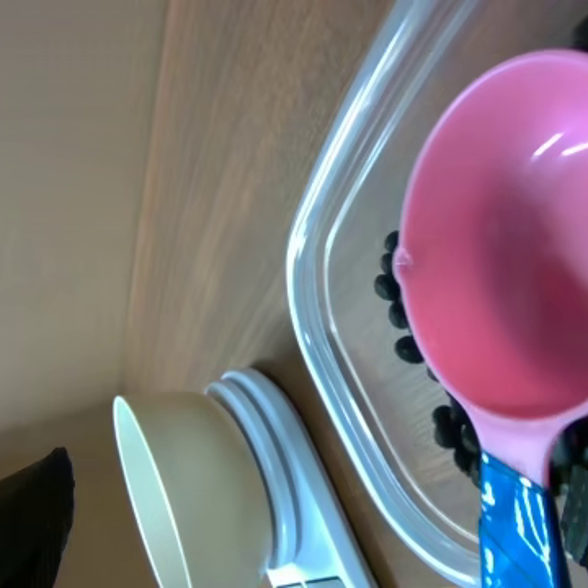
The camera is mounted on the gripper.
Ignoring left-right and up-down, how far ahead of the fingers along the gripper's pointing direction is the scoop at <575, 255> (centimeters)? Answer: 5 centimeters
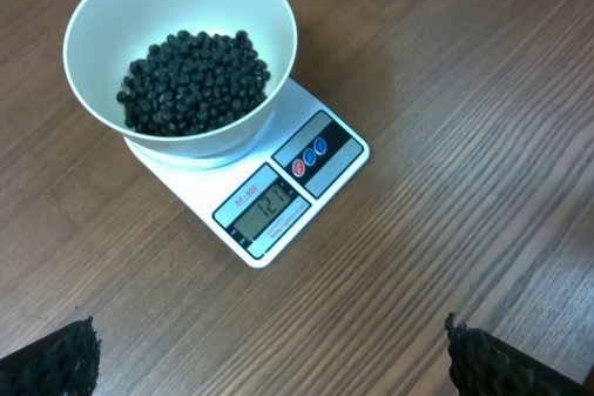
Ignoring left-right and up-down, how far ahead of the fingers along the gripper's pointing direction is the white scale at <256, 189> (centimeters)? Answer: 23 centimeters
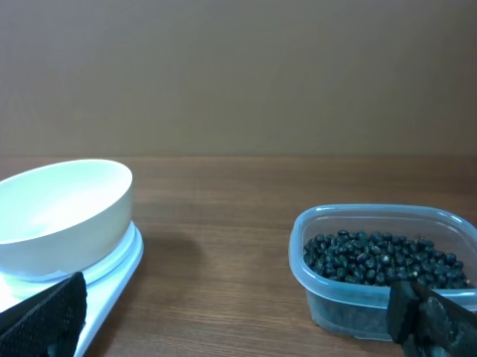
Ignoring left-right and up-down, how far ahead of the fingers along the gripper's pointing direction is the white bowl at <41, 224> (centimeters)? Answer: 25 centimeters
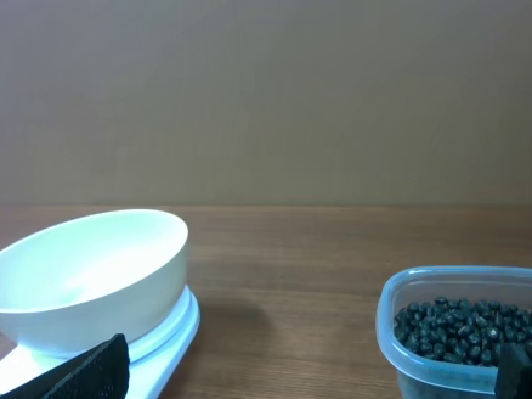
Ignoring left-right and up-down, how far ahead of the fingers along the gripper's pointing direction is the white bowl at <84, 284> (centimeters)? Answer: 26 centimeters
